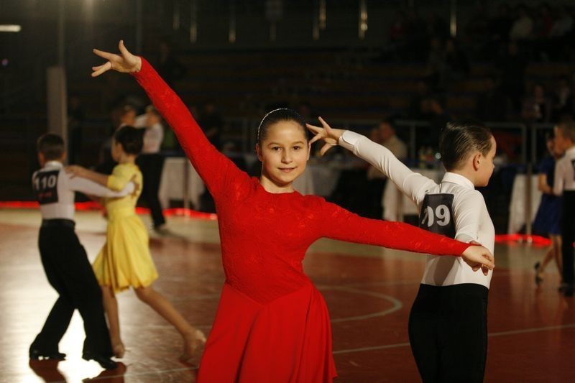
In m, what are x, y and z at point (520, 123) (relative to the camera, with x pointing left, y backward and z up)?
(-3.75, -16.73, 1.10)

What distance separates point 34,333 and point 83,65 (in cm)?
1644

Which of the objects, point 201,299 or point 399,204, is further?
point 399,204

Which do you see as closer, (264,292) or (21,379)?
(264,292)

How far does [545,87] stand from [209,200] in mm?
6479

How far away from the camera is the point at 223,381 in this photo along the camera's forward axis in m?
4.06

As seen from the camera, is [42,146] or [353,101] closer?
[42,146]

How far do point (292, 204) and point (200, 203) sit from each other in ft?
43.8

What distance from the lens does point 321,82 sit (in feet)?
74.0

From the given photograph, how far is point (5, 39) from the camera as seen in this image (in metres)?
16.7

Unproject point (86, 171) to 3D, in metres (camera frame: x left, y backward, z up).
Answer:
(1.34, -6.93, 0.13)

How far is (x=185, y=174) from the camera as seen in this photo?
55.9 ft

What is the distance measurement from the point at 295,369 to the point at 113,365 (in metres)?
3.06

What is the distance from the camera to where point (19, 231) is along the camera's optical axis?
1457 centimetres

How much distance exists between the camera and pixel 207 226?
15.4 meters

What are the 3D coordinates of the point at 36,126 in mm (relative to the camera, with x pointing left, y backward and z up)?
(5503, -22734, 1417)

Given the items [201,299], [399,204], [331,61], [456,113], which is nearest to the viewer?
[201,299]

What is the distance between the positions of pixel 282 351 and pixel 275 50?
2075 centimetres

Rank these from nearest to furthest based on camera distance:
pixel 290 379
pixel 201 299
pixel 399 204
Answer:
pixel 290 379, pixel 201 299, pixel 399 204

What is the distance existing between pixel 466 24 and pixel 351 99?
9.59ft

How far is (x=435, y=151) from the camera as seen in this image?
1531cm

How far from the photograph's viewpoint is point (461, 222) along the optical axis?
14.7ft

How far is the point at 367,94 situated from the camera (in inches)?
853
